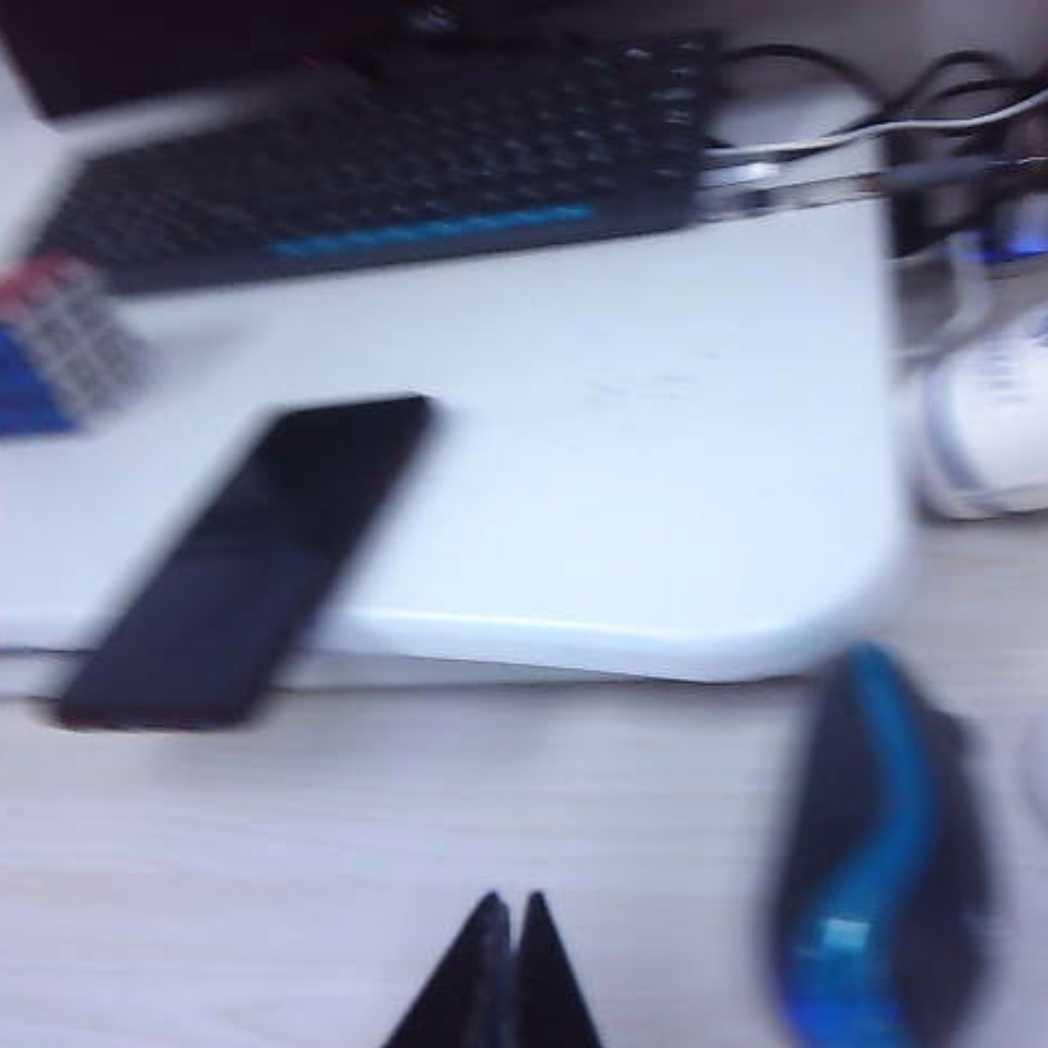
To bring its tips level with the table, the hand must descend 14.9 cm.
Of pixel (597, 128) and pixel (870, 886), pixel (597, 128) is higher.
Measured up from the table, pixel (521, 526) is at 5.9 cm.
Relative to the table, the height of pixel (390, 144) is 9.8 cm.
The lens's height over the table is 23.2 cm.
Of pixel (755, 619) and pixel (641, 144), pixel (755, 619) is lower.
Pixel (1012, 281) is 0.0 cm above the table.
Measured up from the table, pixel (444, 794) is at 0.0 cm.
